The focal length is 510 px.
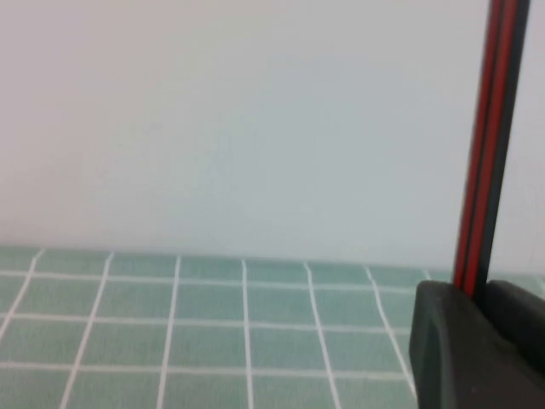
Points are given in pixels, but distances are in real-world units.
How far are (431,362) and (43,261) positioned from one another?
0.346 metres

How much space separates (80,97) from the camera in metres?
0.341

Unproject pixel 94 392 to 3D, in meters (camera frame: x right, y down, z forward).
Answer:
(-0.095, 0.100, 0.286)

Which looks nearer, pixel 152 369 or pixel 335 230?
pixel 152 369

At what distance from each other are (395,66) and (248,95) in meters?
0.099

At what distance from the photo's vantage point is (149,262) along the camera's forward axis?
0.399 m

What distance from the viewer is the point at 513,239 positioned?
16.69 inches

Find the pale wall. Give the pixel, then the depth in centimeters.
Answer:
(239, 119), 35.5 centimeters

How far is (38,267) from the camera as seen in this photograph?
0.378 meters

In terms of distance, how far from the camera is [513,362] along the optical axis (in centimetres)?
7.7

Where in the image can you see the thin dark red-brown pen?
(485, 145)

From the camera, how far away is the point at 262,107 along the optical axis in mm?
352

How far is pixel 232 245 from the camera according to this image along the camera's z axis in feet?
1.340

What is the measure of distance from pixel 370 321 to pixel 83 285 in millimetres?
204

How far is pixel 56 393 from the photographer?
0.283 metres

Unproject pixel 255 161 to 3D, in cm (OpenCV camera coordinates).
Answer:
(-0.8, -3.6, 37.2)

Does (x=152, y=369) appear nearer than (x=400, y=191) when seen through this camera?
Yes
